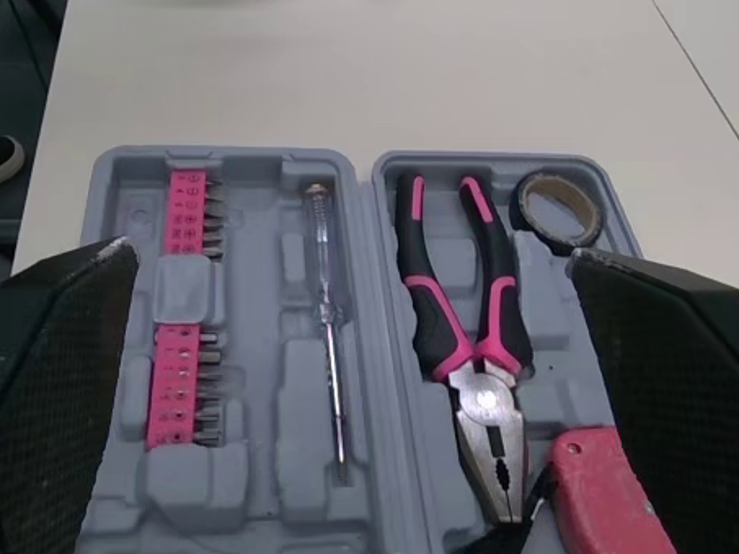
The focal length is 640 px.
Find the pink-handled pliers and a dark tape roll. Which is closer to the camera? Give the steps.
Pink-handled pliers: at (480, 367), depth ~ 25.3 cm
Dark tape roll: at (545, 184), depth ~ 31.1 cm
Depths: 25.3 < 31.1
Answer: pink-handled pliers
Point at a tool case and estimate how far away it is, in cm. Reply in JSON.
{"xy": [248, 518], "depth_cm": 21.6}
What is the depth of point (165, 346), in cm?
24.1
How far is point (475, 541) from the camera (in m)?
0.217
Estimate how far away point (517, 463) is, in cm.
23.0
